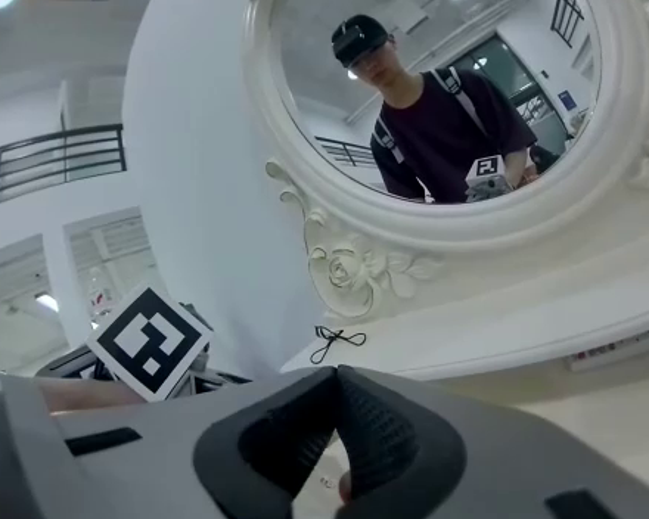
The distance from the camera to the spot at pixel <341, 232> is 33.3 centimetres.
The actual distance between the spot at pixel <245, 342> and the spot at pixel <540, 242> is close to 92.2 centimetres.
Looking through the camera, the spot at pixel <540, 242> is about 16.8 centimetres away.
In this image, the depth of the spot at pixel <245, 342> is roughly 83.5 centimetres.
